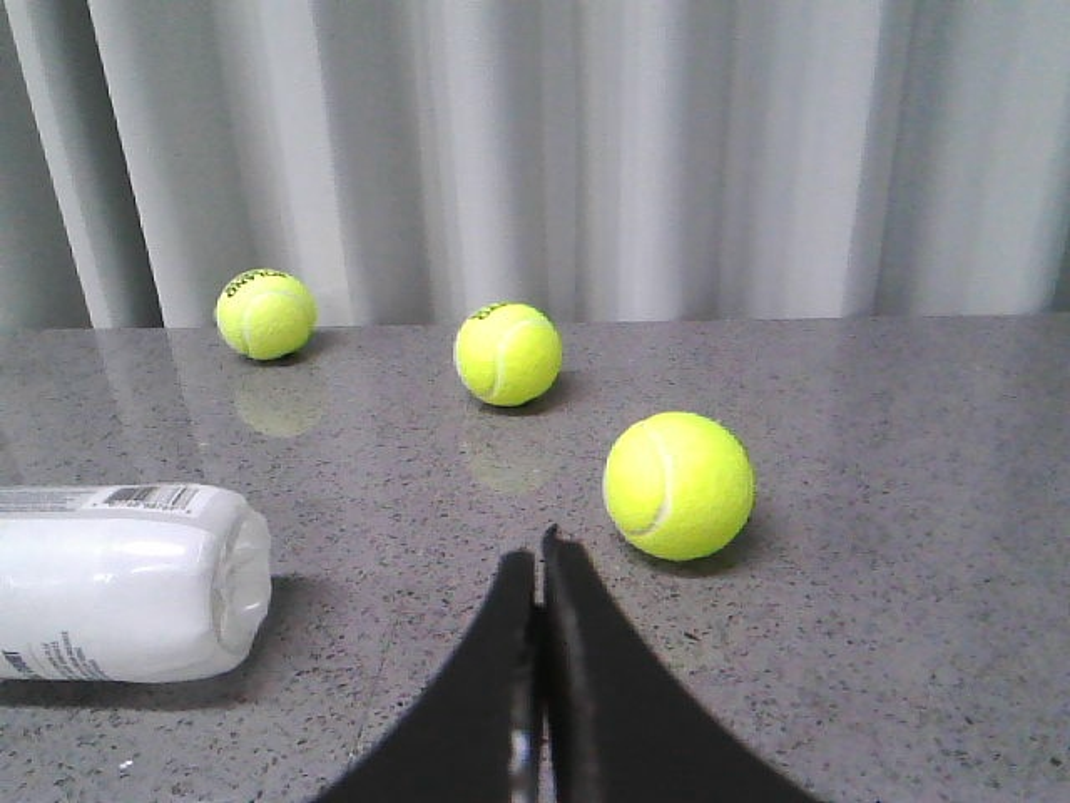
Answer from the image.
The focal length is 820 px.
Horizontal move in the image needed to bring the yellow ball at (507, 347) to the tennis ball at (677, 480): right.
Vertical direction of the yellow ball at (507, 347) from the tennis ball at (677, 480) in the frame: up
